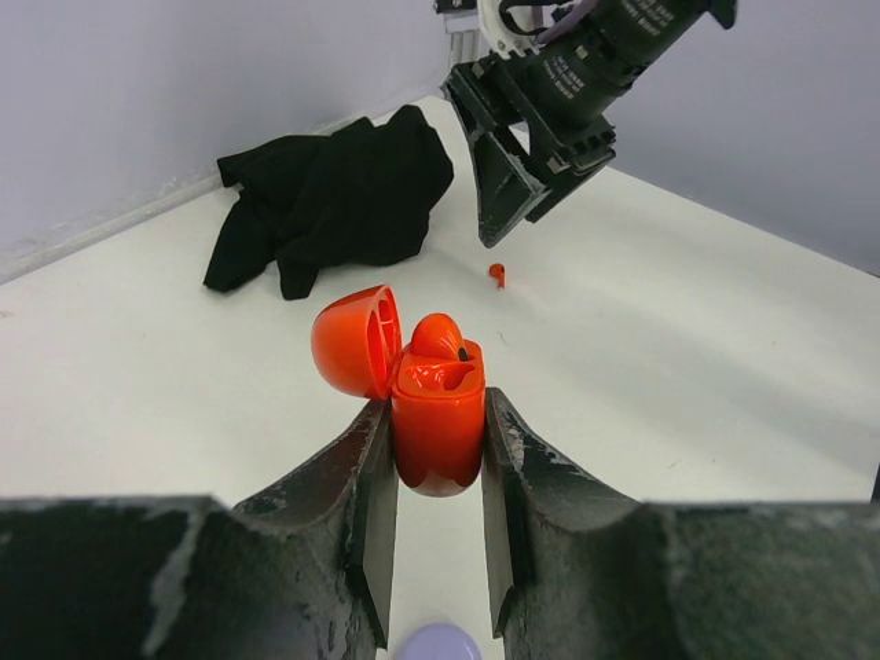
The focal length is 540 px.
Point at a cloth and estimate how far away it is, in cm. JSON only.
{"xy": [349, 195], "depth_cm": 51.0}
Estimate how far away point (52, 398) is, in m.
0.41
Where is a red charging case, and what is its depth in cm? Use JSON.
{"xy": [432, 378], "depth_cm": 12.0}
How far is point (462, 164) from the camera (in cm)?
70.9
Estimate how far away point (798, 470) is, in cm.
41.4
